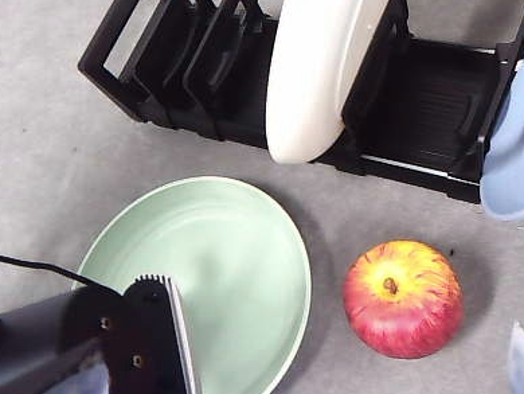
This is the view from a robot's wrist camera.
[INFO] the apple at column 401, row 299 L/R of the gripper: Right.
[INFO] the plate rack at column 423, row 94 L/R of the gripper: Right.
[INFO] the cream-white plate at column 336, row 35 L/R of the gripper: Right.
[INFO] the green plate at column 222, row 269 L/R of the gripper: Left.
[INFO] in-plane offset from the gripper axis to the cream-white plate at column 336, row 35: 1 centimetre to the right and 6 centimetres up.
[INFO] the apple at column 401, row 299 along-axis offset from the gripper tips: 20 centimetres.
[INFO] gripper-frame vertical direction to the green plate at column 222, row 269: It's down in the gripper's frame.
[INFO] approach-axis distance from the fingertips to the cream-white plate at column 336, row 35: 22 centimetres.
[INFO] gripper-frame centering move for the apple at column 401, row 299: It's 5 centimetres right and 9 centimetres down.
